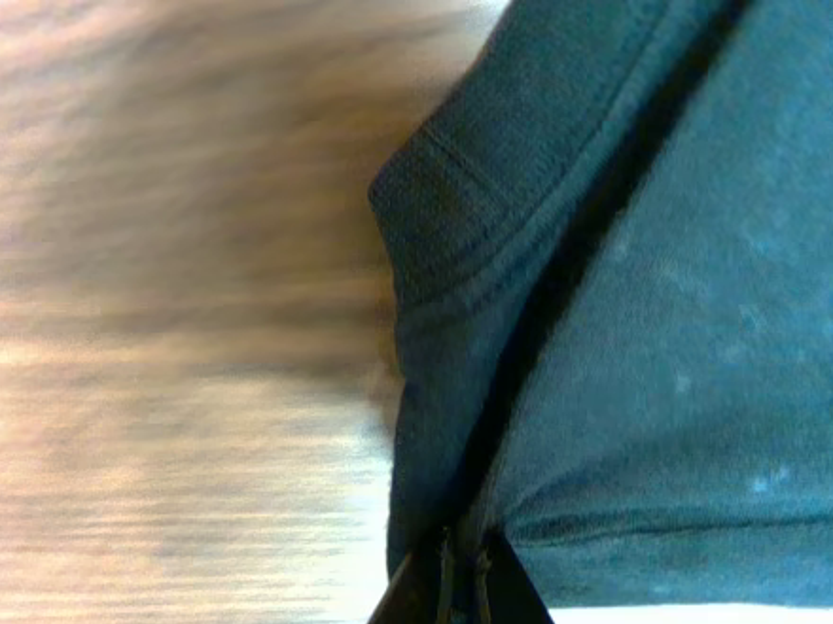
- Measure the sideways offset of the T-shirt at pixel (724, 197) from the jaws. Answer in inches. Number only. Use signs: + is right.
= +1.7
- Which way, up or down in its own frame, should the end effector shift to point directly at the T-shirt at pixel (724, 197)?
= up
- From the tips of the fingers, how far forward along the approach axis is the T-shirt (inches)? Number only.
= 1.2
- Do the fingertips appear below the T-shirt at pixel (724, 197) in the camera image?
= yes
